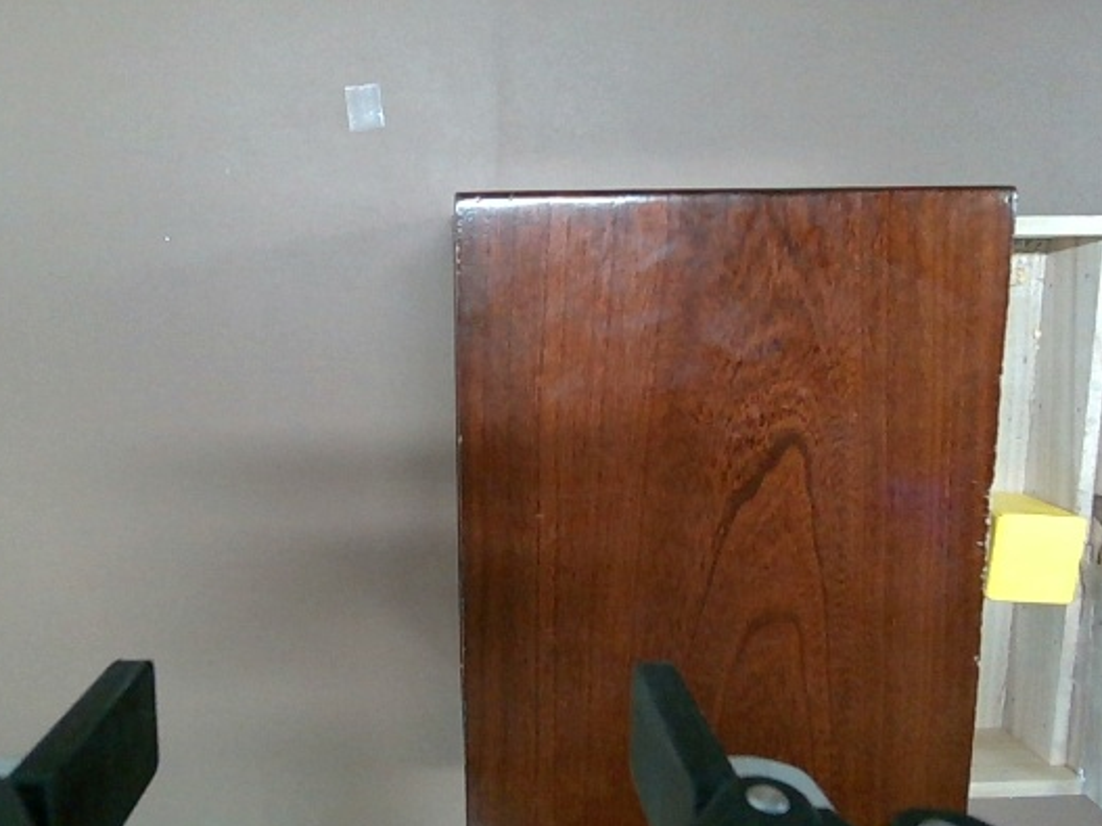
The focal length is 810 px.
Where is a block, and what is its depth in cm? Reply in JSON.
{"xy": [1036, 551], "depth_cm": 43.1}
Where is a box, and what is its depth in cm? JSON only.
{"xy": [735, 515], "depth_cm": 38.4}
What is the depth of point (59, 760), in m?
0.12
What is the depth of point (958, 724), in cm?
40.2
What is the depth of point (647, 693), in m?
0.14
